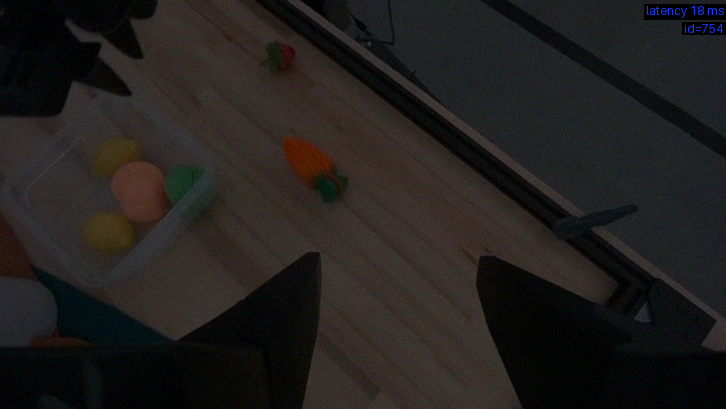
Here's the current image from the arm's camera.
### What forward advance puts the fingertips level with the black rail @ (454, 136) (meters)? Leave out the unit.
0.337

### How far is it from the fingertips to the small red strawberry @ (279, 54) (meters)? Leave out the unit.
0.419

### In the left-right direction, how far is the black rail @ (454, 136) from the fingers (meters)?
0.098 to the right

